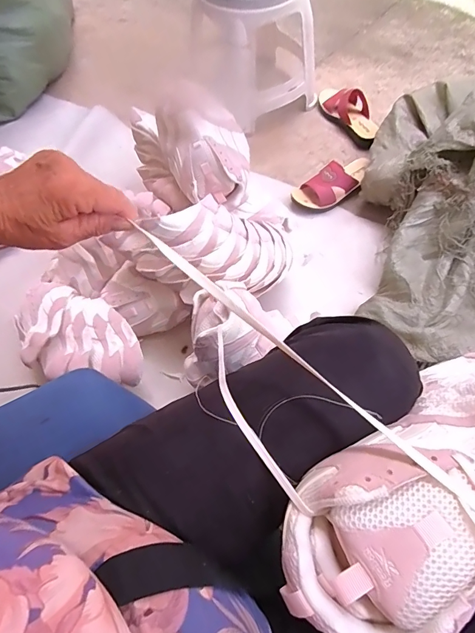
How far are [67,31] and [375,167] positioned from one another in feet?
3.226

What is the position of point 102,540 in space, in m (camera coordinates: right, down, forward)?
(-0.089, 0.149, 0.263)

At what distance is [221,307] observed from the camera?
0.602 metres

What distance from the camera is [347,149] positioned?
3.442 ft

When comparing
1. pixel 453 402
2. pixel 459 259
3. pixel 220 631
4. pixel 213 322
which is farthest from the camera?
pixel 459 259

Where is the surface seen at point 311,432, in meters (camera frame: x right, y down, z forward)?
(0.057, 0.090, 0.306)

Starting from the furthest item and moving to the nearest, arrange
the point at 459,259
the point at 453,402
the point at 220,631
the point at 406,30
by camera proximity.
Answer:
the point at 406,30
the point at 459,259
the point at 453,402
the point at 220,631

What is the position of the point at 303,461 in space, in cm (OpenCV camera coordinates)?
(5.1, 11.2, 30.4)

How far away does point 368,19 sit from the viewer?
49.77 inches

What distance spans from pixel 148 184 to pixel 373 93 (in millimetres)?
736

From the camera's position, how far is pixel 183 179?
73.7cm

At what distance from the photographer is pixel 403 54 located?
1198 mm

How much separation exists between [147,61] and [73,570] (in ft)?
4.834

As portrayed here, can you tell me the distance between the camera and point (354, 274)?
90.0cm

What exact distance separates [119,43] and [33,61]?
15.42 inches

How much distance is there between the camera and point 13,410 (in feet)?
1.678

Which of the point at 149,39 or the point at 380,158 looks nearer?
the point at 380,158

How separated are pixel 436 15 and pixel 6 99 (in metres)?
1.335

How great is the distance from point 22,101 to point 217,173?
77.6 centimetres

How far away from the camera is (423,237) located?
82.6cm

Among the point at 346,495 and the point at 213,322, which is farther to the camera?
the point at 213,322

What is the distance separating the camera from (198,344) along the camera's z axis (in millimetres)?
595

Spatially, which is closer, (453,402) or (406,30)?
(453,402)
